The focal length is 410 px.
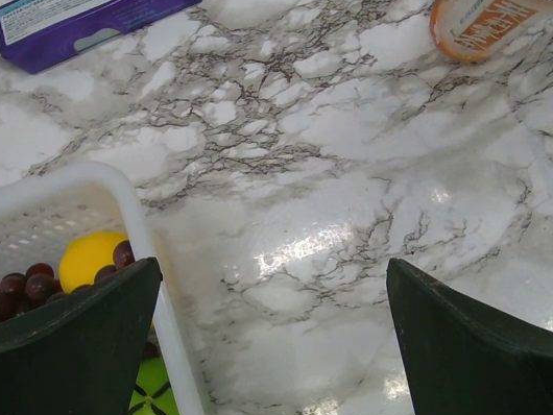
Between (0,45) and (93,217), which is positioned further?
(0,45)

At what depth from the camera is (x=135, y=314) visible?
129mm

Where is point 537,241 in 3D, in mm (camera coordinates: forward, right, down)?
(294, 194, 25)

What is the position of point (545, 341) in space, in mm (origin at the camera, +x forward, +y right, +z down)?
(73, 50, 25)

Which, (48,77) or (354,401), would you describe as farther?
(48,77)

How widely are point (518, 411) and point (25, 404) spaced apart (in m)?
0.09

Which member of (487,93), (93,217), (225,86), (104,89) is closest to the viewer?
(93,217)

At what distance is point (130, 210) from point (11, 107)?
25.8 cm

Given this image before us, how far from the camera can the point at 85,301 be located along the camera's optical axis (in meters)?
0.10

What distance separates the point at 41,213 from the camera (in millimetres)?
283

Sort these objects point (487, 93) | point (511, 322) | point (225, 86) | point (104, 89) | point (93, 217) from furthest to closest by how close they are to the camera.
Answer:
point (104, 89)
point (225, 86)
point (487, 93)
point (93, 217)
point (511, 322)

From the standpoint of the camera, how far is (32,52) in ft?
1.25

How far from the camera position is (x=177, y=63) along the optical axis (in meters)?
0.38

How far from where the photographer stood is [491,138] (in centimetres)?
31.2

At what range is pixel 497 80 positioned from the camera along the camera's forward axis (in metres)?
0.32

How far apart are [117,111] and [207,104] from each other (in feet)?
0.29

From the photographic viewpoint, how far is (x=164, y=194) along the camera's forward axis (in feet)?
1.19

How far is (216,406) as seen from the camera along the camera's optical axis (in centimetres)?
32.6

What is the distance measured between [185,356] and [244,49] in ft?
0.87

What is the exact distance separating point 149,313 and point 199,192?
22.0 centimetres

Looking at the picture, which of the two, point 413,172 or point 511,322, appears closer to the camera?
point 511,322

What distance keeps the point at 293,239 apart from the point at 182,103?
0.525 ft

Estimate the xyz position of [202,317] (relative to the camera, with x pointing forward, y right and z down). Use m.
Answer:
(0.339, -0.061, 0.091)
